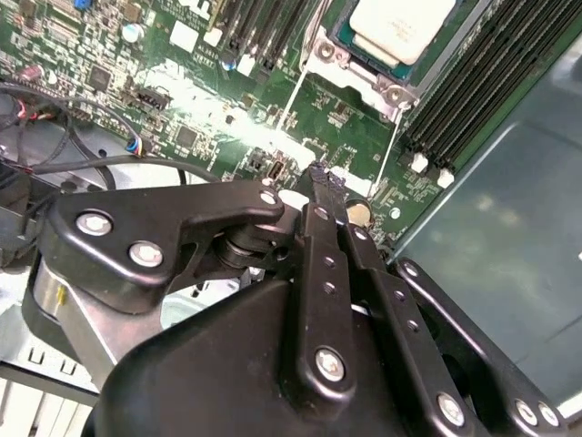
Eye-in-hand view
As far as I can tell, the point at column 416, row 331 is 8 centimetres from the camera.
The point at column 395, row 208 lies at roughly 25 centimetres from the camera.
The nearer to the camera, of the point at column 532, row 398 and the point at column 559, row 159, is the point at column 532, row 398.
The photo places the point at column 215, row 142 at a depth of 23 centimetres.
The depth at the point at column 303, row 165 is 23 centimetres.
